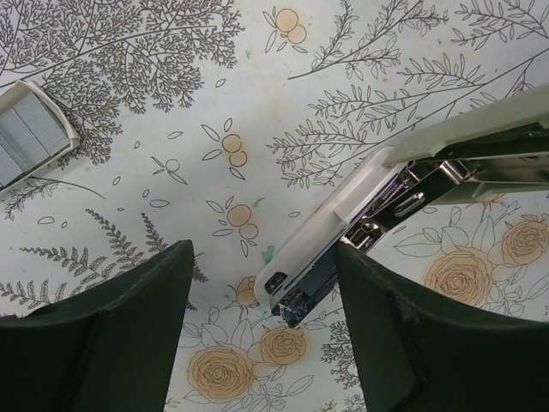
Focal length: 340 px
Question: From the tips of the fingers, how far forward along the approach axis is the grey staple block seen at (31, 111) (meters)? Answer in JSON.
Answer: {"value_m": 0.049}

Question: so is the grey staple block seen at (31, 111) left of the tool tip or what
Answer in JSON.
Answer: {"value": true}

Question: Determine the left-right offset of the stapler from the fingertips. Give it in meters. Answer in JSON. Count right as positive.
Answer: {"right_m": 0.071}

